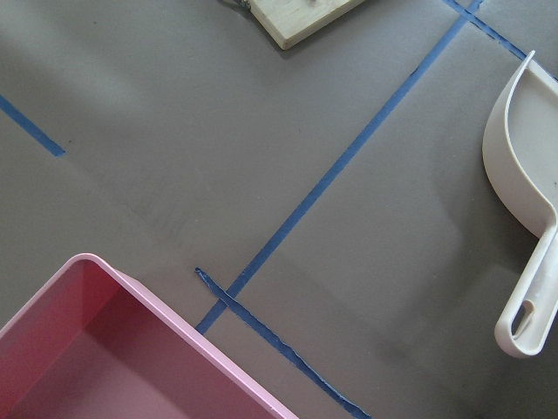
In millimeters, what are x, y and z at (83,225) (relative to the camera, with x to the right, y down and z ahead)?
(-179, 13, 370)

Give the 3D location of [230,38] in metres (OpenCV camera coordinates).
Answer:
(-0.051, -0.179, 0.421)

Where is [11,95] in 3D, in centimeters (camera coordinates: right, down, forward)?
(-26.0, -11.3, 39.2)

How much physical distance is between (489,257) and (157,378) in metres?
0.323

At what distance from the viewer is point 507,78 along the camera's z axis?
0.434 metres

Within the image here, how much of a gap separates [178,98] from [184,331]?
0.237 m

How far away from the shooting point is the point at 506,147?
0.359 m

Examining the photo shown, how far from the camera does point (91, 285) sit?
306mm

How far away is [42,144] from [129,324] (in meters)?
0.190

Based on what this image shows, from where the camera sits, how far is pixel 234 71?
1.355 ft

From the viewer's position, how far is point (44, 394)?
1.095 ft

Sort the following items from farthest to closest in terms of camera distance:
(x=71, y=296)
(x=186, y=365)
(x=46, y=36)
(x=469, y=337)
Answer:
(x=46, y=36)
(x=469, y=337)
(x=186, y=365)
(x=71, y=296)

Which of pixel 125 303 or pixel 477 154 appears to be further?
pixel 477 154

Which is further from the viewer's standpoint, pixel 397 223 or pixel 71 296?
pixel 397 223

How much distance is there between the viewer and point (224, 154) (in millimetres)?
393

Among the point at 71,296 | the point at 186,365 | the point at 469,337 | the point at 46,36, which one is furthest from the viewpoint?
the point at 46,36

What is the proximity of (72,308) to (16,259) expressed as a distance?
0.098 metres

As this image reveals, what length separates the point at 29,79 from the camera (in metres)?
0.396

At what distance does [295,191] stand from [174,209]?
0.114 metres

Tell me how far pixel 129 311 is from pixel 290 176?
0.622ft

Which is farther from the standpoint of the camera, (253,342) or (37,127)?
(37,127)

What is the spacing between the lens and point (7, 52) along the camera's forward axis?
0.401 meters

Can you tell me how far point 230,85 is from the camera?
409 millimetres
